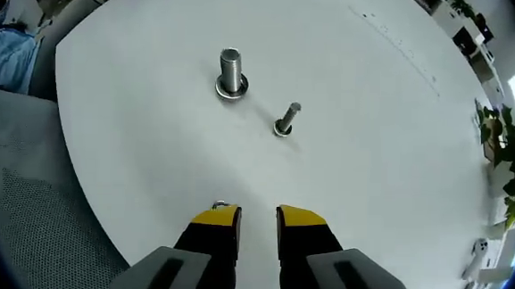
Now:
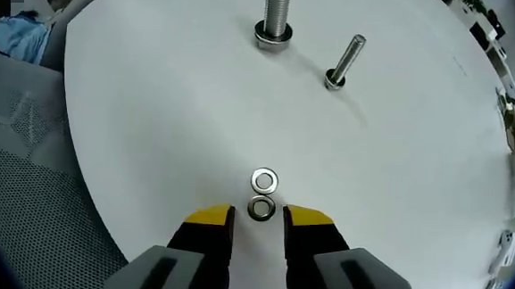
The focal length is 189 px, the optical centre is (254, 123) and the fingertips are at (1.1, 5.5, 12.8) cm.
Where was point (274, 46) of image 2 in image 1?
[231, 99]
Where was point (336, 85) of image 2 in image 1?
[283, 133]
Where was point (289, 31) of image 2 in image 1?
[245, 84]
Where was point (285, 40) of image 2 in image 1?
[240, 94]
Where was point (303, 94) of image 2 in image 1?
[253, 142]
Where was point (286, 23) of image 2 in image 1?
[241, 80]
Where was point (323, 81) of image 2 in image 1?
[272, 129]
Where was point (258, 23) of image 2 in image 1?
[219, 77]
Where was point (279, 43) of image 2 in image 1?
[235, 97]
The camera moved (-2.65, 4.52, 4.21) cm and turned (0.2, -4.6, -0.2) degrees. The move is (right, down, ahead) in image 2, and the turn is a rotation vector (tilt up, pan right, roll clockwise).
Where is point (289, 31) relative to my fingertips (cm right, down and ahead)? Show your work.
Same point in image 1: (245, 84)
Lens distortion: too large to triangulate
Estimated depth ~ 16.3 cm
Right of the camera ~ 3.3 cm
Down from the camera ~ -8.8 cm
Offset = (right, down, depth) - fingertips = (3.3, -8.8, 16.3) - (1.1, 5.5, 12.8) = (2.2, -14.3, 3.5) cm
Would closing now pinch that exact spot? no
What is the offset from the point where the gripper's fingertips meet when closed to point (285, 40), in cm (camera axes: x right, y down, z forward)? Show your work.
Same point in image 1: (240, 94)
Lens distortion: too large to triangulate
Estimated depth ~ 15.9 cm
Right of the camera ~ 2.8 cm
Down from the camera ~ -7.6 cm
Offset = (right, down, depth) - fingertips = (2.8, -7.6, 15.9) - (1.1, 5.5, 12.8) = (1.7, -13.1, 3.1) cm
Would closing now pinch that exact spot? no
